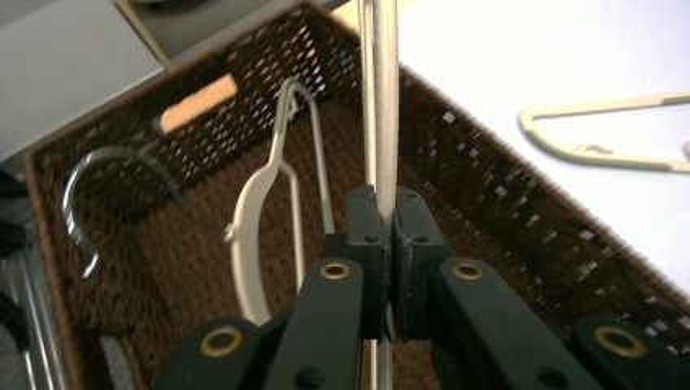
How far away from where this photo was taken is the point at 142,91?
0.28 m

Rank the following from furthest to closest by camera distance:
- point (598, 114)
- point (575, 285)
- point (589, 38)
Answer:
point (589, 38) > point (598, 114) > point (575, 285)

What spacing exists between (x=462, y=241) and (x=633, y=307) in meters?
0.13

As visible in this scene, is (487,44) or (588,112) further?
(487,44)

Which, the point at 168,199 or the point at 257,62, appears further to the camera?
the point at 168,199

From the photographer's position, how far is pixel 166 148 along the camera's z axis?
12.97 inches

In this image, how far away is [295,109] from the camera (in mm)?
386

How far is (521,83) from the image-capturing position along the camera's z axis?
38.1 centimetres

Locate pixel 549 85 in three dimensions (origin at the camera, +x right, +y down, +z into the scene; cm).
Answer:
(21.8, -11.8, 37.5)

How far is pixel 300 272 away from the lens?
310 millimetres

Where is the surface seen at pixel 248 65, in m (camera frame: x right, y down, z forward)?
(-0.089, -0.118, 0.321)

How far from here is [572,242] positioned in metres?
0.20

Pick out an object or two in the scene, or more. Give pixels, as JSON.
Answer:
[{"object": "held hanger", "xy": [379, 98]}]

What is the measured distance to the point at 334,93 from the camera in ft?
1.26

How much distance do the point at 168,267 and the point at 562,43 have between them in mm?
487

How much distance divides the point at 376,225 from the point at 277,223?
0.26m

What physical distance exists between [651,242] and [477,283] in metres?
0.31

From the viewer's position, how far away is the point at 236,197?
1.174 ft
